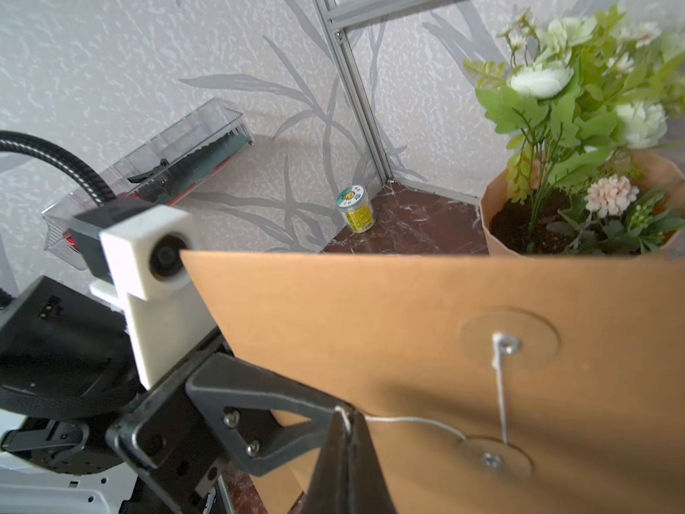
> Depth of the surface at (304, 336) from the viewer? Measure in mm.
113
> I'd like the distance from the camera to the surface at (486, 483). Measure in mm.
113
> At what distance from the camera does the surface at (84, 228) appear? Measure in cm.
11.9
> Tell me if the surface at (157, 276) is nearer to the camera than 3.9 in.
no
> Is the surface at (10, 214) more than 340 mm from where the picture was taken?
yes
